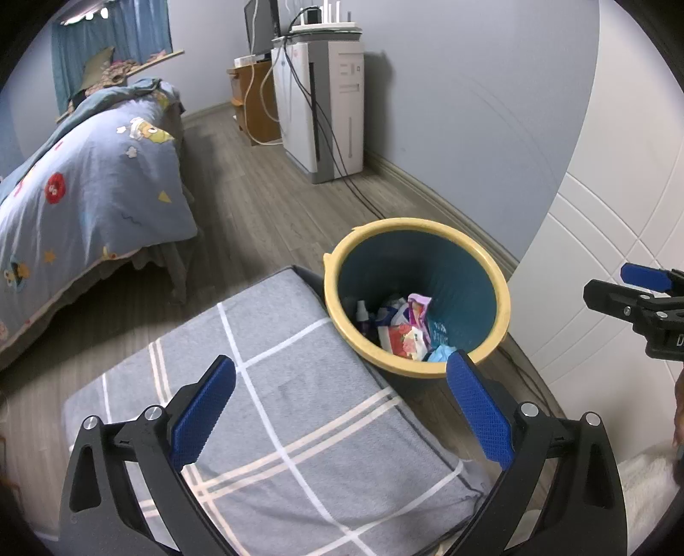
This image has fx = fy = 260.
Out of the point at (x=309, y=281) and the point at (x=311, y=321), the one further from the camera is the point at (x=309, y=281).
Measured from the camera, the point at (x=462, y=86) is 50.0 cm away.
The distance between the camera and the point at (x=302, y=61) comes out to 61.4 cm.
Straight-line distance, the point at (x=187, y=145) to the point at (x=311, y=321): 194.2 cm.
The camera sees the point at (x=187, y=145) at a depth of 151.2 cm.
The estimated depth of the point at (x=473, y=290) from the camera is 39.7 cm.
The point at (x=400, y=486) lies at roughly 20.6 cm from the camera.
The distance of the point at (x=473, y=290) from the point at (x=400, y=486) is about 31.6 cm.
